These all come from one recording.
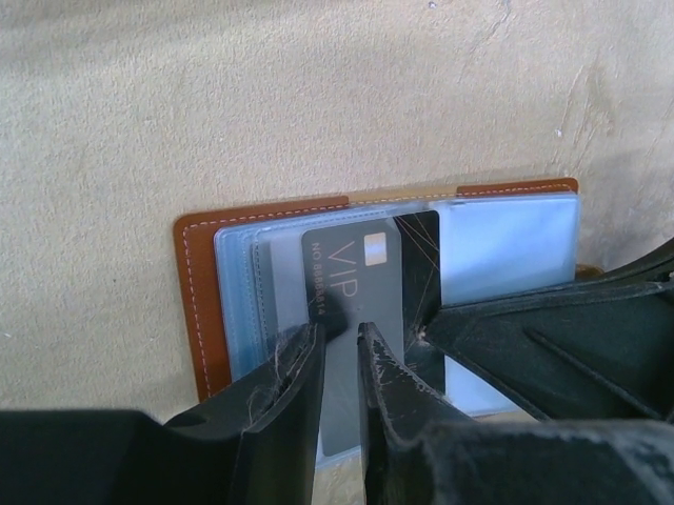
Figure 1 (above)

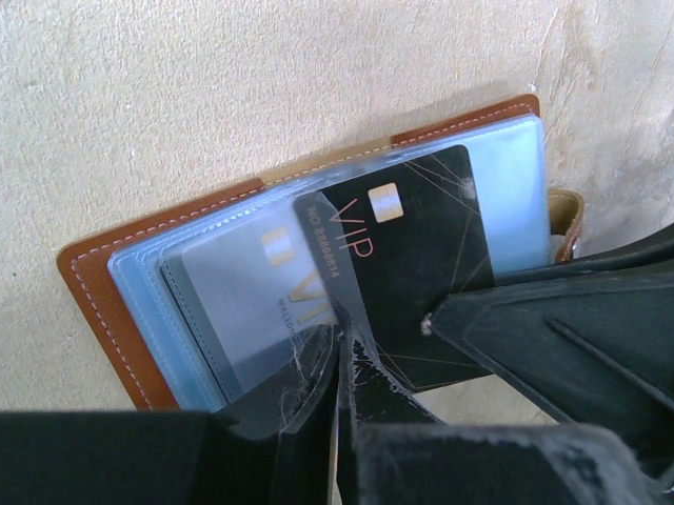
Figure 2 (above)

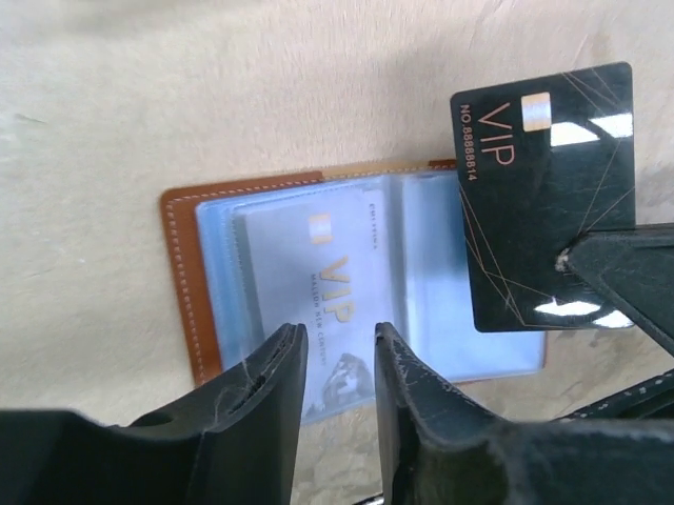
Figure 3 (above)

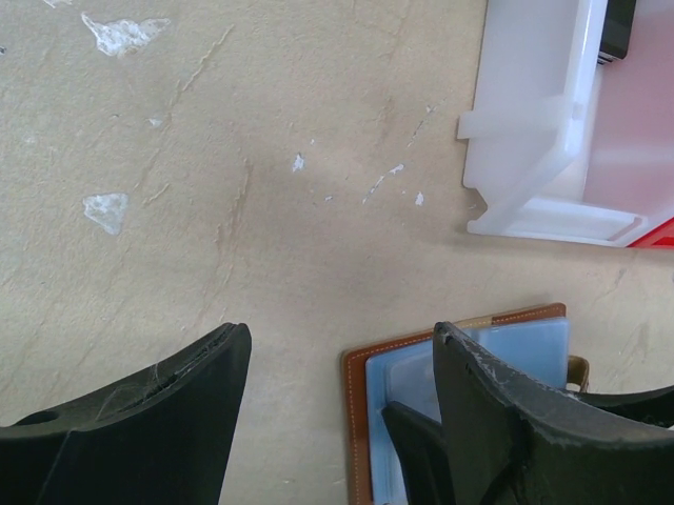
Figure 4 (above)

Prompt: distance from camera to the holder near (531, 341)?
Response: About 28.4 cm.

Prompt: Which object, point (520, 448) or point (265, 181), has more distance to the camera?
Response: Point (265, 181).

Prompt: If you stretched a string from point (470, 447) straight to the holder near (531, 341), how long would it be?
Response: approx 20.9 cm

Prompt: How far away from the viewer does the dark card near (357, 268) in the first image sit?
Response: It's 16.0 cm away.

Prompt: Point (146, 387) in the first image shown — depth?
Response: I'd say 14.6 cm.

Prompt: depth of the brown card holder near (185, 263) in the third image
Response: It's about 15.9 cm away.

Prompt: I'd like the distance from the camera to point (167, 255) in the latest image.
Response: Estimated at 20.4 cm.

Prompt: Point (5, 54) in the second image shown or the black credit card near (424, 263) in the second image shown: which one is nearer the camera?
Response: Point (5, 54) in the second image shown, it seems.

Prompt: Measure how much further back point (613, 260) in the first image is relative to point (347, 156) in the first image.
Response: Close to 7.1 cm.

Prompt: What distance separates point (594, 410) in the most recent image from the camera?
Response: The camera is 7.6 cm from point (594, 410) in the most recent image.

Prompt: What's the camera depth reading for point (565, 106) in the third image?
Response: Roughly 13.4 cm from the viewpoint.

